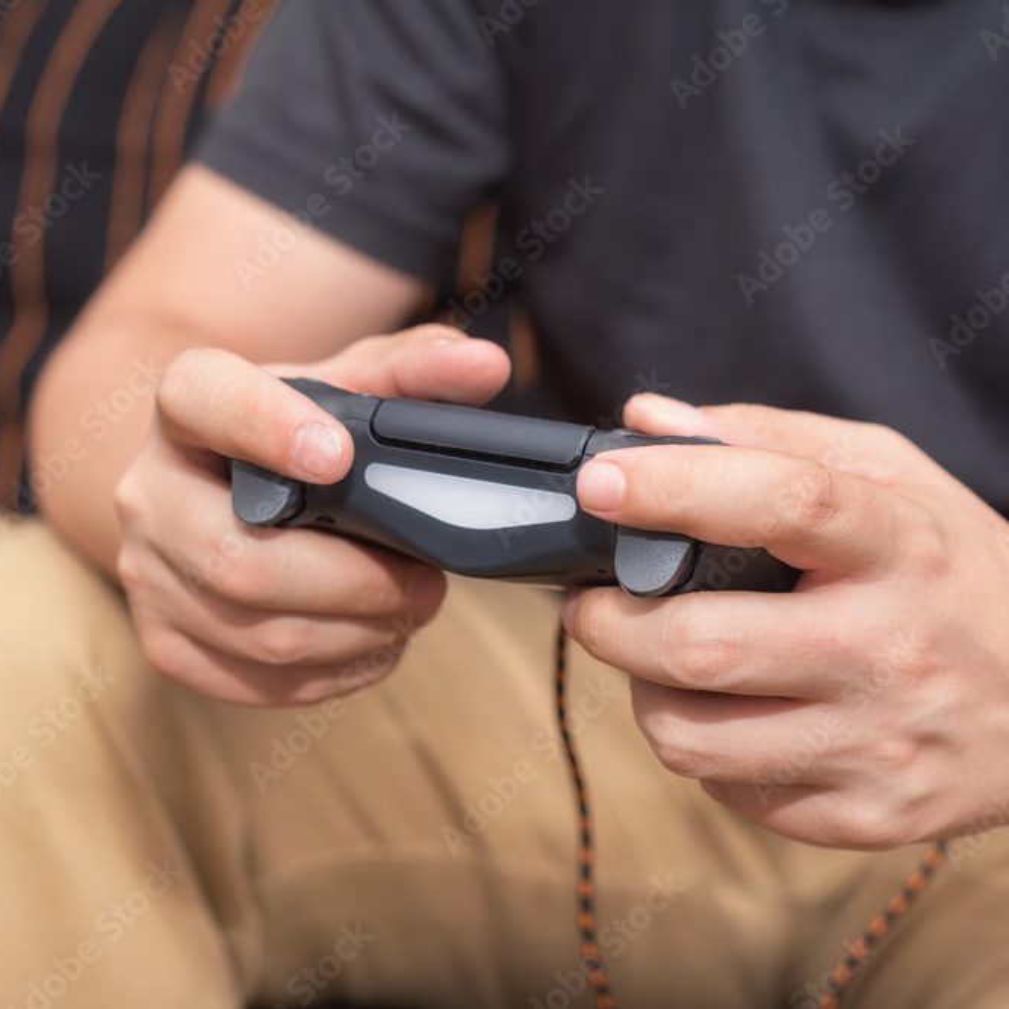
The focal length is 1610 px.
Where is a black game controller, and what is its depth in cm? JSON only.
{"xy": [490, 501], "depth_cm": 41.9}
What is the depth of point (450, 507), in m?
0.424
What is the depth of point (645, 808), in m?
0.584
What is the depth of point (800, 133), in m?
0.596
